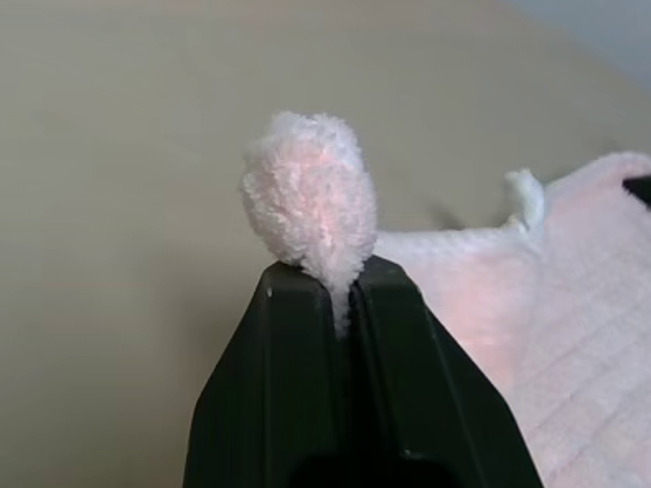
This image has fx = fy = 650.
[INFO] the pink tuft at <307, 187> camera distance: 0.088m
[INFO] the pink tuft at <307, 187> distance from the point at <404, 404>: 0.034m
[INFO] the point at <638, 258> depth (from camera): 0.315m
